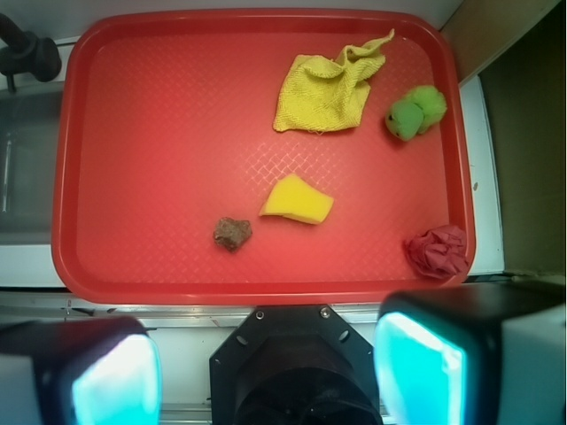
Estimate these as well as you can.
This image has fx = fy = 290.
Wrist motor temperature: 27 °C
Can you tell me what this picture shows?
A red tray seen from above holds a yellow cloth, a fuzzy green toy, a yellow wedge, a small brown lump and a crumpled red ball, with a black gripper at the bottom edge.
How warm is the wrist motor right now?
The wrist motor is at 27 °C.
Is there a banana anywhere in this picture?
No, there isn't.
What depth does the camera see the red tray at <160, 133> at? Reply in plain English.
The red tray at <160, 133> has a depth from the camera of 29.4 centimeters.
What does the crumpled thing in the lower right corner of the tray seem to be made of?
It looks like it's made of thin, crinkled paper.
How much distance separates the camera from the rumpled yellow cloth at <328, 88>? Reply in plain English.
From the viewpoint of this photo, the rumpled yellow cloth at <328, 88> is 28.5 centimeters away.
